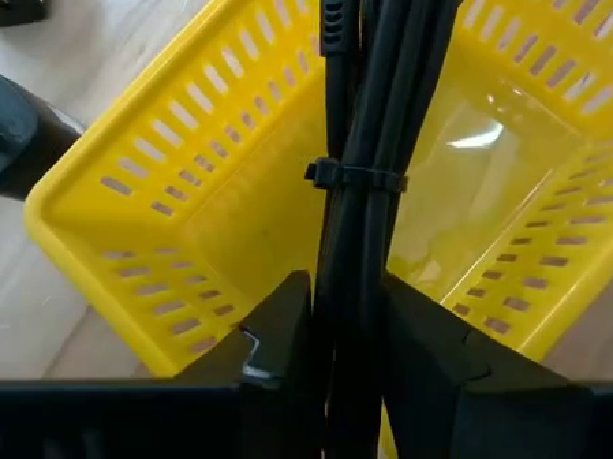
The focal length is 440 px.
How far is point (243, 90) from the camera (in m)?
0.14
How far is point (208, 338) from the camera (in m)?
0.12
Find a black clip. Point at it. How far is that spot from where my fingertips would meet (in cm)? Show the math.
Where the fingertips would meet: pixel (348, 294), depth ≈ 11.0 cm
Black clip: pixel (329, 174), depth ≈ 8.7 cm
Forward = object depth − fingertip depth = 8.7 − 11.0 = -2.3 cm
Right of the fingertips ≈ -0.6 cm
Down from the fingertips ≈ -2.8 cm
Distance = √(forward² + right² + down²) = √((-2.3)² + (-0.6)² + (-2.8)²) = 3.7 cm
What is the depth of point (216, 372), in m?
0.06
